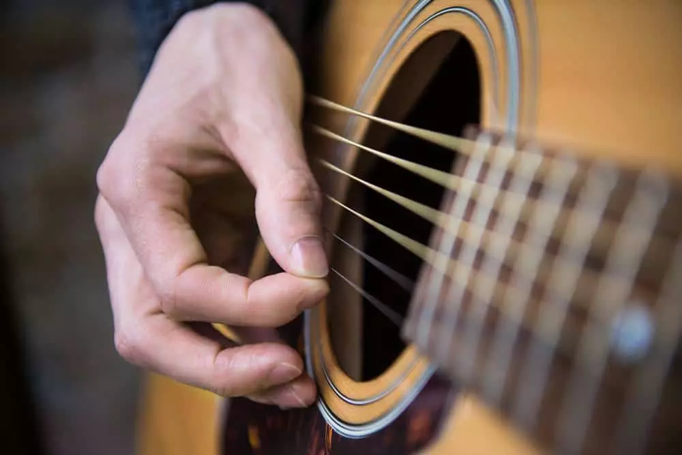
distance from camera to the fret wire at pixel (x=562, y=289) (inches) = 7
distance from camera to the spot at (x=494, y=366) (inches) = 8
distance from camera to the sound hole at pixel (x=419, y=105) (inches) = 11
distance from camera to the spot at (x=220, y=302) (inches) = 10
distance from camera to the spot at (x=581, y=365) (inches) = 7
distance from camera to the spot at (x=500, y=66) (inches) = 9
